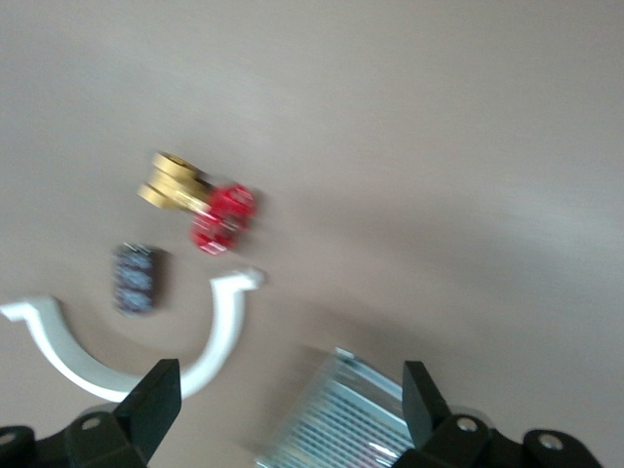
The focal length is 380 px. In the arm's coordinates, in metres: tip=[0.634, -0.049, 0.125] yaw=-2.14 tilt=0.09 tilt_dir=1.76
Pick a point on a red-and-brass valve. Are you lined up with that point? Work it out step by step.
Red-and-brass valve: pixel (199, 201)
Spot straight below the gripper: (312, 294)
Offset right in the picture ≈ -0.075 m
Offset up in the picture ≈ 0.073 m
Picture right, in the arm's axes = (cos(yaw), sin(yaw)) = (cos(-2.14), sin(-2.14)) = (-0.539, -0.842)
Picture up, in the arm's axes = (-sin(yaw), cos(yaw)) = (0.842, -0.539)
Move = offset right · picture right + offset up · picture up = -0.075 · (-0.539, -0.842) + 0.073 · (0.842, -0.539) = (0.102, 0.024) m
Goal = tip + move = (0.634, -0.049) + (0.102, 0.024) = (0.736, -0.025) m
Length of the move = √(0.102² + 0.024²) = 0.105 m
Lined up (within 0.02 m)? 0.105 ≥ 0.02, so no
